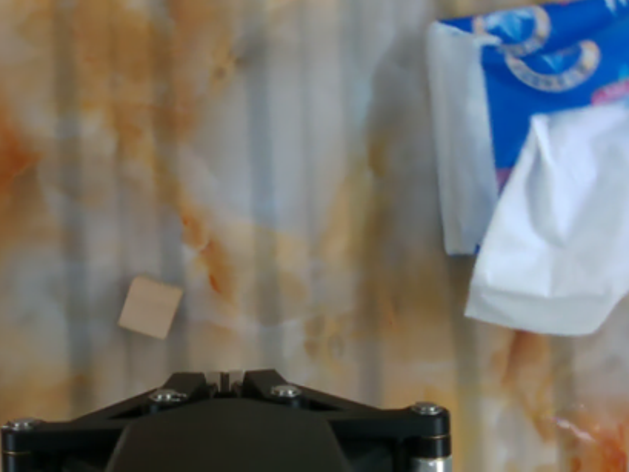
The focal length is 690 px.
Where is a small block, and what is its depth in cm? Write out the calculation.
Location: (148, 311)
Edges: (142, 332), (158, 284)
Size in the image = √((158 - 142)² + (332 - 284)²) = 51 px
Real size ≈ 2.0 cm
Distance = focal length · real size / size in the image = 690 · 2.0 / 51 = 27.1 cm
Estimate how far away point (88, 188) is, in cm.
29.0
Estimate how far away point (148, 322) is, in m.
0.270
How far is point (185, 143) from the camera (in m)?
0.291
